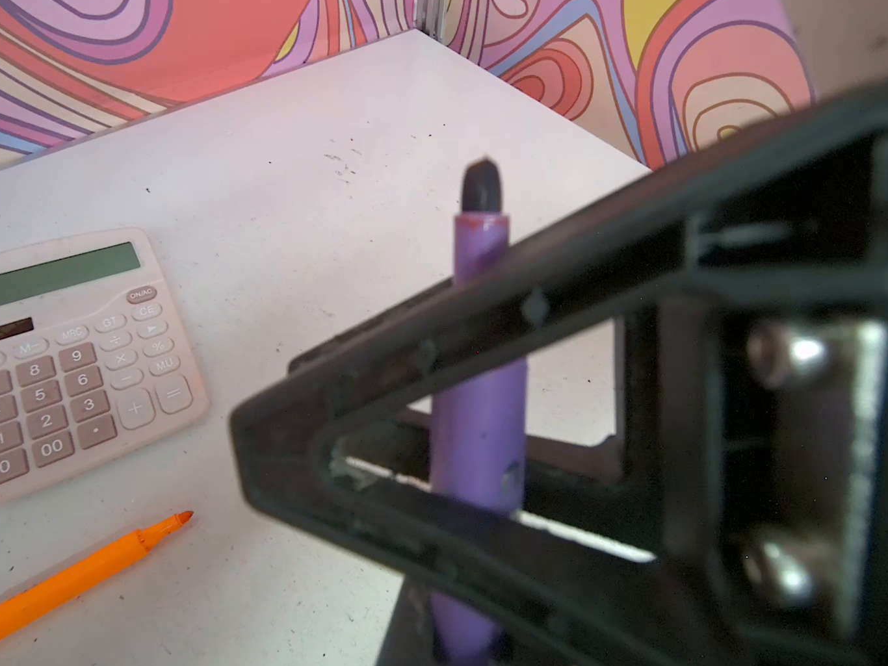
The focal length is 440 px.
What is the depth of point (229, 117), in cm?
47.6
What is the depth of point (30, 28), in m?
0.377
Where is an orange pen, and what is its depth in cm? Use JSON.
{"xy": [0, 621], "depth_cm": 21.3}
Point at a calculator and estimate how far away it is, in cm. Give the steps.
Pixel: (78, 380)
Endpoints: (24, 246), (97, 465)
Size in the image = sqrt((97 - 24)^2 + (465 - 246)^2) = 231 px
Physical size: about 15.0 cm
Distance from the camera = focal length * physical size / size in the image = 440 * 15.0 / 231 = 28.6 cm
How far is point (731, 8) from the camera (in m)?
0.479
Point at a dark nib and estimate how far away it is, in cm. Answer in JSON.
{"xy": [482, 180], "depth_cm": 6.0}
